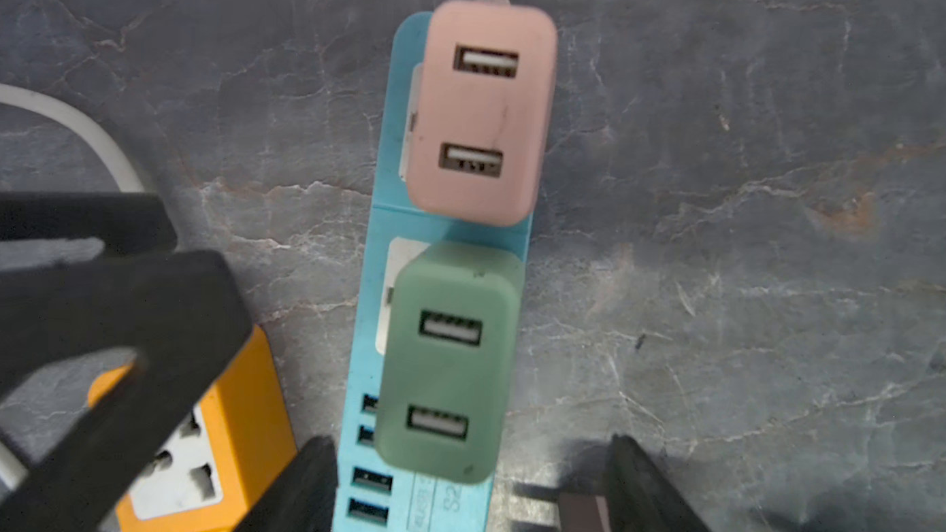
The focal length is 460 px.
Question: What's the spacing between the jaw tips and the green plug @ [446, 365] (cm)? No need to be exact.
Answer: Approximately 2 cm.

